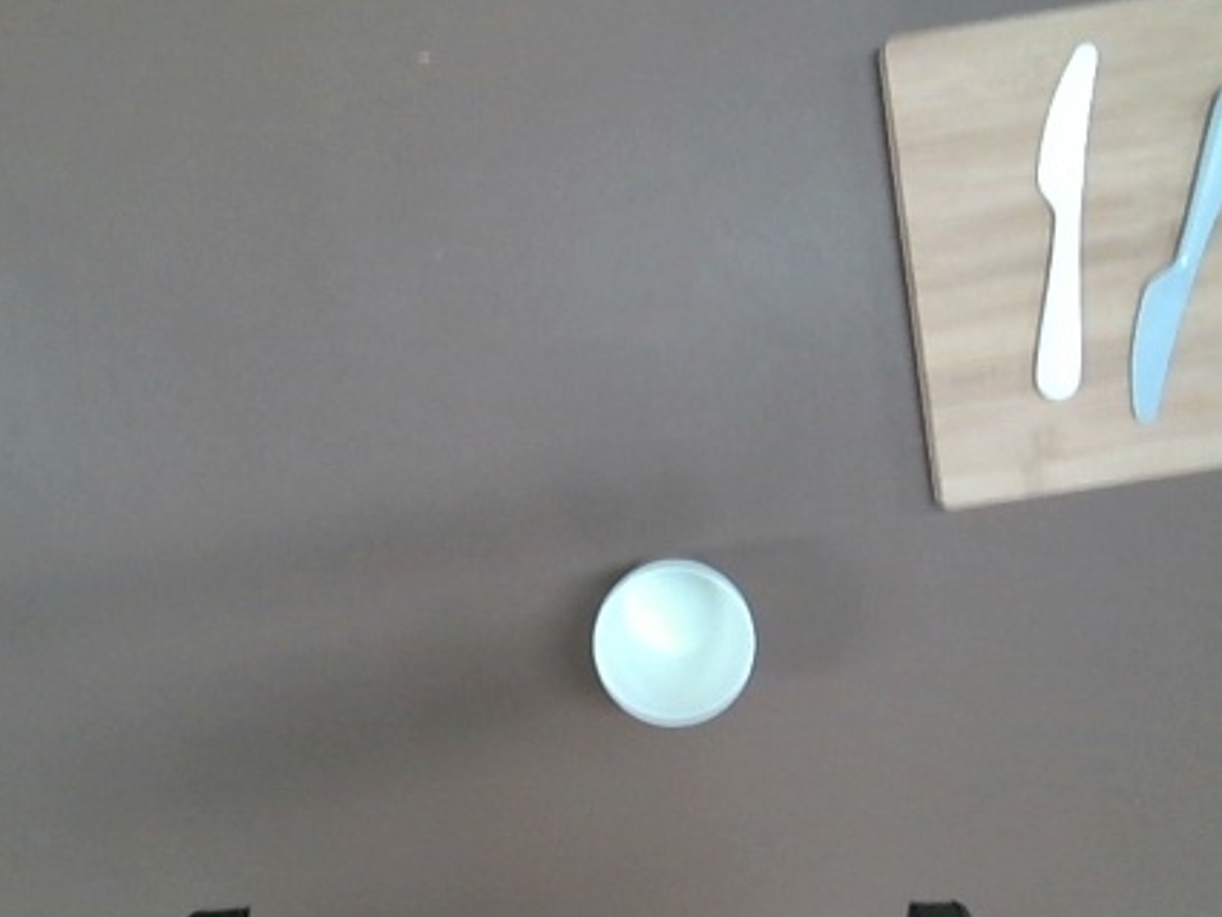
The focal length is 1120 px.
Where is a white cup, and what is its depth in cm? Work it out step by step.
Location: (677, 628)
Edge pixels: (593, 643), (754, 643)
Apparent size = 754 − 593 = 161 px
Real size ≈ 8.0 cm
Depth = focal length × real size / apparent size = 1120 × 8.0 / 161 = 55.7 cm
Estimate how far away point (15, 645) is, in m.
0.606
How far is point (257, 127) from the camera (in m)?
0.570
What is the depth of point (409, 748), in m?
0.614
